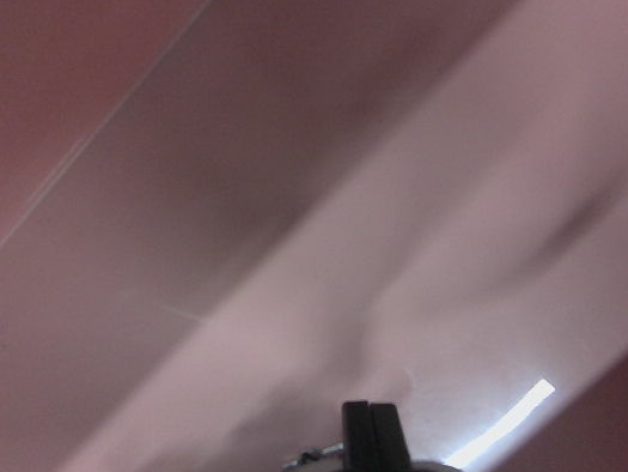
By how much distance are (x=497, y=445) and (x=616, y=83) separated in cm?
11.6

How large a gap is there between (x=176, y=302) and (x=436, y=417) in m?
0.090

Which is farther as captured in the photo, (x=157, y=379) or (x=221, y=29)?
(x=157, y=379)

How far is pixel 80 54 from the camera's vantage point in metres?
0.159

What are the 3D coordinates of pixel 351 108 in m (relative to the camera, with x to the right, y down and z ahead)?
(0.011, -0.036, 0.158)

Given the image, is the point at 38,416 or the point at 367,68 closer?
the point at 367,68

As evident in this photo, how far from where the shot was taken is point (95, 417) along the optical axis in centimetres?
18.1

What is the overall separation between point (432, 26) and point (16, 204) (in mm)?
131

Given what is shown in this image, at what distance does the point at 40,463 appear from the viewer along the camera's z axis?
18.5 cm

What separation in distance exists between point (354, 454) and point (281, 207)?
72 mm

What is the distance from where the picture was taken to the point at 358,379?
0.574 ft

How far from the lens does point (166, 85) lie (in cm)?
15.8

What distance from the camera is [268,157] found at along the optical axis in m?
0.162

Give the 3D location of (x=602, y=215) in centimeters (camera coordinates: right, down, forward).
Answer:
(8.5, -0.6, 16.2)

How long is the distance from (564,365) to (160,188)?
0.135m

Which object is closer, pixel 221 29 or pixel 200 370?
pixel 221 29

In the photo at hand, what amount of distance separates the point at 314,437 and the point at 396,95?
0.361 ft

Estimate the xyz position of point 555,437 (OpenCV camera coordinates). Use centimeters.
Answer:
(7.8, 6.5, 17.7)

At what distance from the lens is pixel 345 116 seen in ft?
0.521

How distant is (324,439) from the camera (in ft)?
0.589

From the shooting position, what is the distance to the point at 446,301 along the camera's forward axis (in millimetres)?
169
